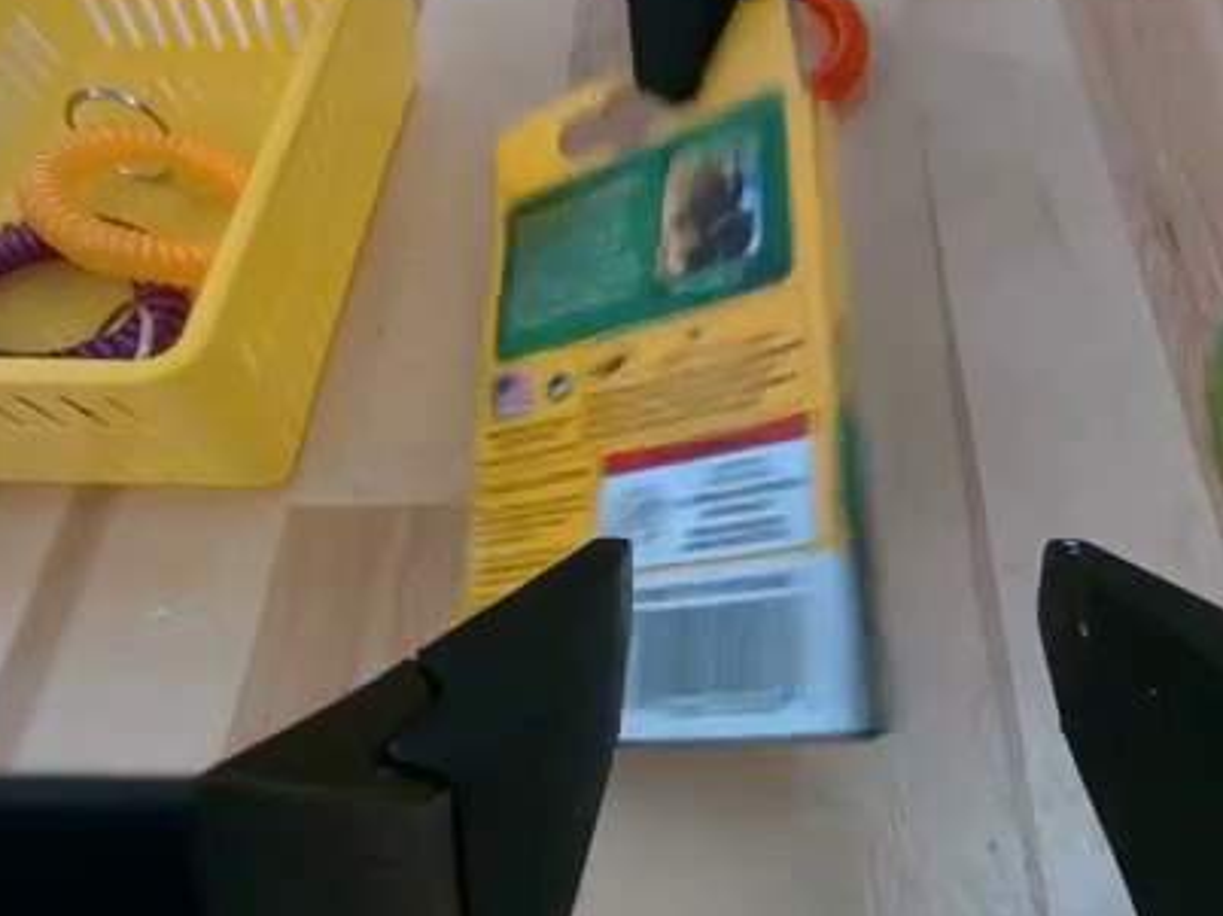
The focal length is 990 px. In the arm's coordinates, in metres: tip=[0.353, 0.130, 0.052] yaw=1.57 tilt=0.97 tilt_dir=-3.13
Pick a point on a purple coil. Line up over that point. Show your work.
Purple coil: pixel (4, 290)
Where the gripper would land: (815, 750)
Offset right in the picture ≈ -0.171 m
Offset up in the picture ≈ 0.095 m
Picture right, in the arm's axes = (cos(yaw), sin(yaw)) = (cos(1.57), sin(1.57)) = (0.001, 1.000)
Picture up, in the arm's axes = (-sin(yaw), cos(yaw)) = (-1.000, 0.001)
Move = offset right × picture right + offset up × picture up = -0.171 × (0.001, 1.000) + 0.095 × (-1.000, 0.001) = (-0.095, -0.171) m
Target = tip + move = (0.353, 0.130) + (-0.095, -0.171) = (0.258, -0.041) m
Length of the move = √((-0.095)² + (-0.171)²) = 0.196 m
Lined up before moving (within 0.02 m)? 0.196 ≥ 0.02, so no
